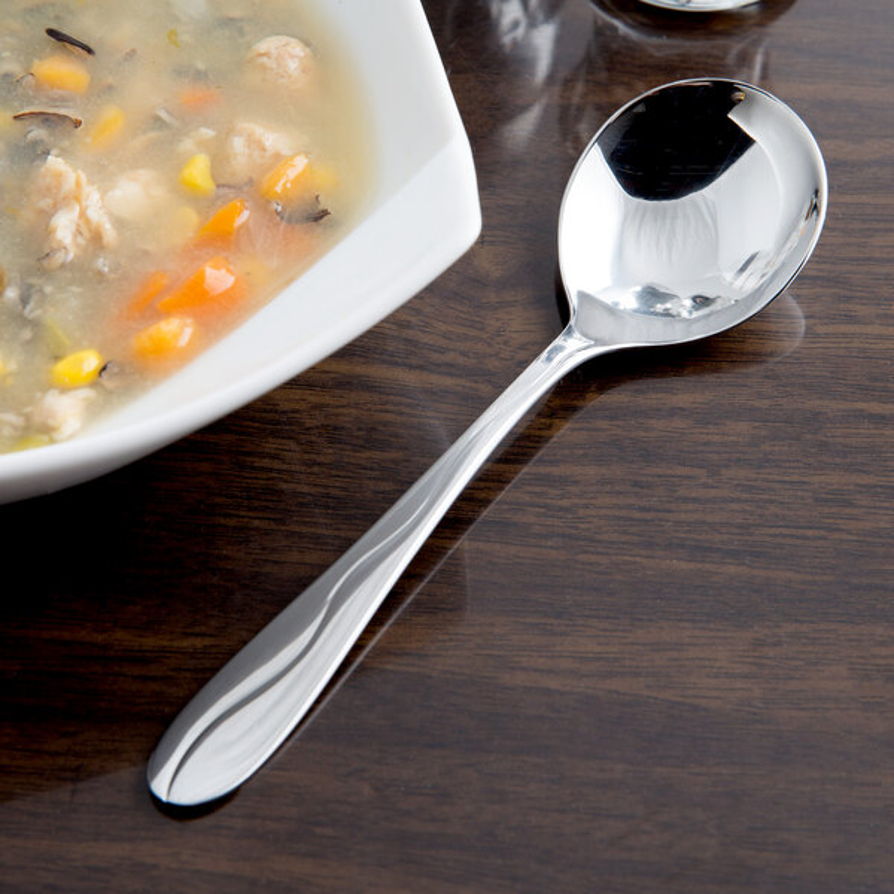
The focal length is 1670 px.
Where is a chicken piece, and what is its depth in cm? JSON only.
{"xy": [69, 213], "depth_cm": 28.5}
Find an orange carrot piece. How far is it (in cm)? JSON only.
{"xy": [207, 289], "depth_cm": 28.0}
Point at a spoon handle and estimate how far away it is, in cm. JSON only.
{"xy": [331, 611], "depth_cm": 25.5}
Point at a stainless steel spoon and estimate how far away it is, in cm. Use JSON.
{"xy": [625, 283], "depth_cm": 29.8}
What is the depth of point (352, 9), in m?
0.31
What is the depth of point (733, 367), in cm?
29.4
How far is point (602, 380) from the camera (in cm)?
29.0
